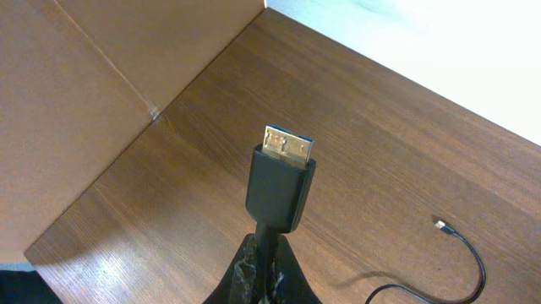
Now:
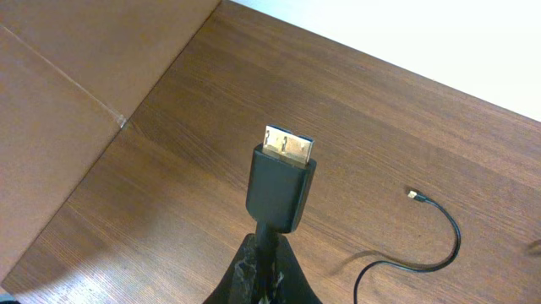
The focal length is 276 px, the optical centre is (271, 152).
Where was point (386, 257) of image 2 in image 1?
[401, 283]
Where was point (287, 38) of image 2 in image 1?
[325, 52]
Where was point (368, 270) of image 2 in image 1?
[379, 293]
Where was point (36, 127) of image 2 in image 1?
[79, 110]
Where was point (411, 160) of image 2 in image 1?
[438, 189]
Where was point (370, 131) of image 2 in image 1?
[399, 154]
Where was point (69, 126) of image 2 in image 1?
[108, 112]
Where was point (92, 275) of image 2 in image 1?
[108, 258]
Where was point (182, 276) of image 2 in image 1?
[193, 273]
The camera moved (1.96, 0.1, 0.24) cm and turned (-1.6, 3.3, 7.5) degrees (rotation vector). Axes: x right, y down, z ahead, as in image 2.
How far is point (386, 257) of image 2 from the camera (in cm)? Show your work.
Same point in image 1: (401, 283)
Lens distortion: small
Without the rotation = (401, 283) rotated by (1.6, -3.3, -7.5) degrees = (395, 254)
Parallax in x = 395 - 386 = 9 px, too small to triangulate
Depth: about 49.4 cm
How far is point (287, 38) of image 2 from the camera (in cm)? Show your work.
Same point in image 1: (325, 52)
Lens distortion: small
Without the rotation = (325, 52) rotated by (1.6, -3.3, -7.5) degrees = (295, 39)
Parallax in x = 295 - 287 = 8 px, too small to triangulate
Depth: about 67.7 cm
